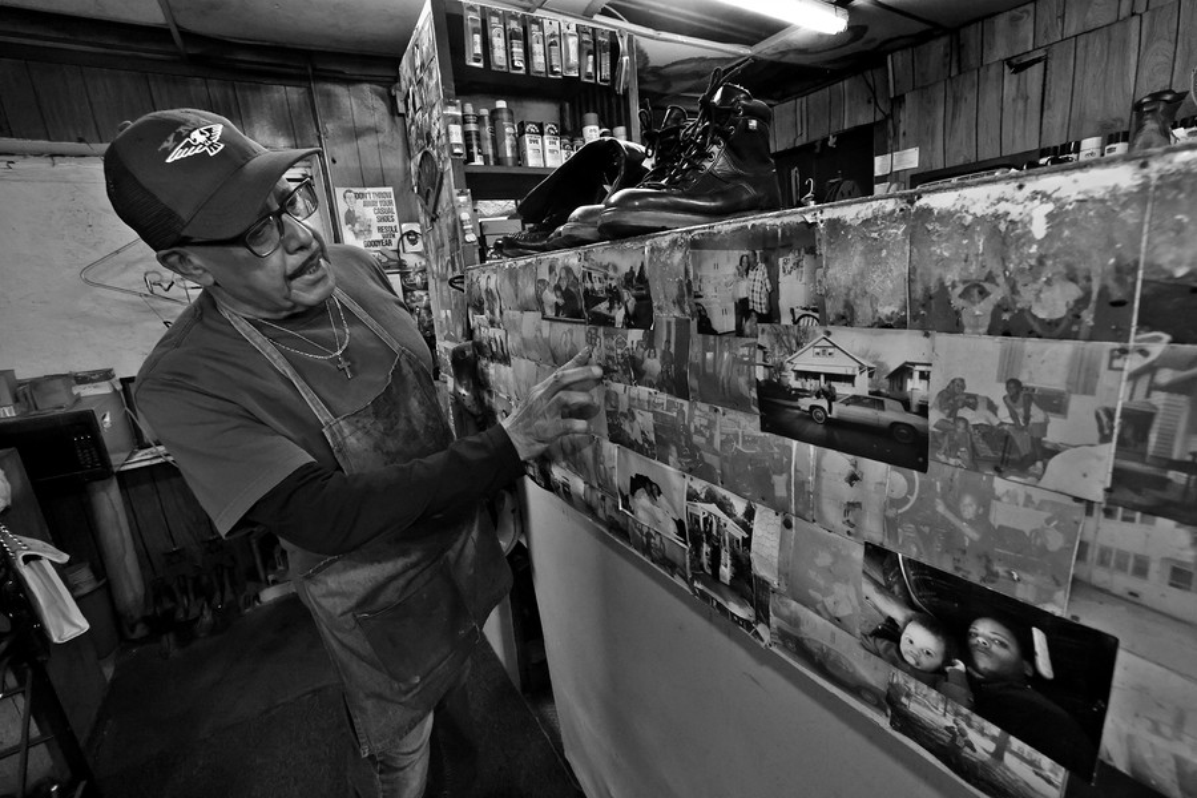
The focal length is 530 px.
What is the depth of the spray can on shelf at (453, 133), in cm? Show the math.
Edges: (451, 99), (460, 158)
Actual span ≈ 21.5 cm
Apparent span = √((460 − 451)² + (158 − 99)²) = 60 px
Distance = focal length × actual span / apparent span = 530 × 21.5 / 60 = 189.9 cm
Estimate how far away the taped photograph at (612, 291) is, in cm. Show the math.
Edges: (617, 243), (617, 328)
Actual span ≈ 12.8 cm
Apparent span = 328 − 243 = 85 px
Distance = focal length × actual span / apparent span = 530 × 12.8 / 85 = 79.8 cm
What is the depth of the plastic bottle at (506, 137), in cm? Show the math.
Edges: (502, 100), (507, 167)
Actual span ≈ 27.5 cm
Apparent span = √((507 − 502)² + (167 − 100)²) = 67 px
Distance = focal length × actual span / apparent span = 530 × 27.5 / 67 = 217.5 cm
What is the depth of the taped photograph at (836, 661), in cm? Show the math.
Edges: (770, 614), (887, 689)
Actual span ≈ 15.6 cm
Apparent span = √((887 − 770)² + (689 − 614)²) = 139 px
Distance = focal length × actual span / apparent span = 530 × 15.6 / 139 = 59.5 cm
